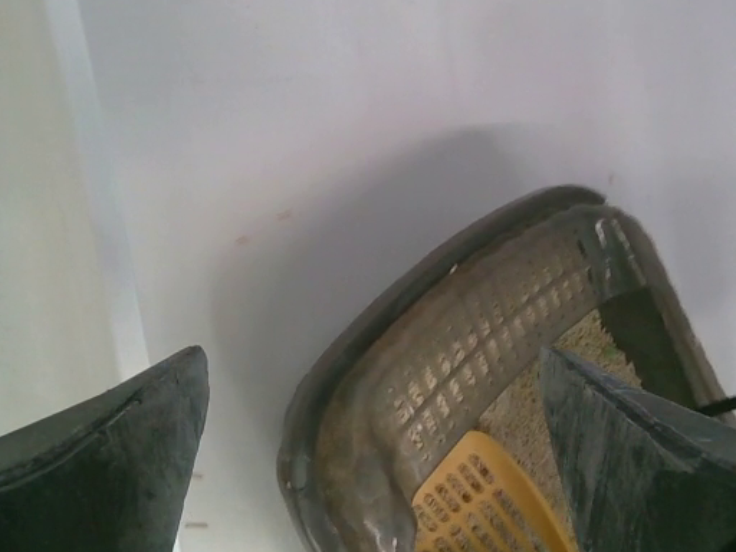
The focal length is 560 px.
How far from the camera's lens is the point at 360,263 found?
0.315 m

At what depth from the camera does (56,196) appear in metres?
0.241

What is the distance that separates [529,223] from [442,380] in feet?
0.327

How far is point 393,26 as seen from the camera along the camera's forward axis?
33.8 centimetres

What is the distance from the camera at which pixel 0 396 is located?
0.227m

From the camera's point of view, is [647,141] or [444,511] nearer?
[444,511]

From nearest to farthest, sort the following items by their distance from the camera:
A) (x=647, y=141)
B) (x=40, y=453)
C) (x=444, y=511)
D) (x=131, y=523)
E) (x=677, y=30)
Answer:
(x=40, y=453) → (x=131, y=523) → (x=444, y=511) → (x=647, y=141) → (x=677, y=30)

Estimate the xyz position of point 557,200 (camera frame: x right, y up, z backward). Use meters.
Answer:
(0.106, 0.042, -0.311)

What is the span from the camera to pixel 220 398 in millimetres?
271

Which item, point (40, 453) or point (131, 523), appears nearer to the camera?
point (40, 453)

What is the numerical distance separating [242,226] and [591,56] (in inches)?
12.34

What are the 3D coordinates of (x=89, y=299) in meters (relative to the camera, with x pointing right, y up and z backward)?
(-0.121, -0.010, -0.245)

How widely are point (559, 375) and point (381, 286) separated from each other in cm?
19.4

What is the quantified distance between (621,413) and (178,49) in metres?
0.260

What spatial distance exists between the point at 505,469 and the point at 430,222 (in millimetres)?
150

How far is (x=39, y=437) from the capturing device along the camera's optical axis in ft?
0.296

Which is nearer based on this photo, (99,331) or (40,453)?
(40,453)

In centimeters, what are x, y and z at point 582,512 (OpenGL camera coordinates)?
(4.6, -5.1, -11.6)

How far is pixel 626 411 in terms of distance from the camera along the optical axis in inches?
3.78

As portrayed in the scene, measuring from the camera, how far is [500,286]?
27.6cm

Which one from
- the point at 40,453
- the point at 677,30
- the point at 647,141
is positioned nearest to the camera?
the point at 40,453

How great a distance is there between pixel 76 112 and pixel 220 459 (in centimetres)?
17.1

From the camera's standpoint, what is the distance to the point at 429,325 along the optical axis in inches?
9.90
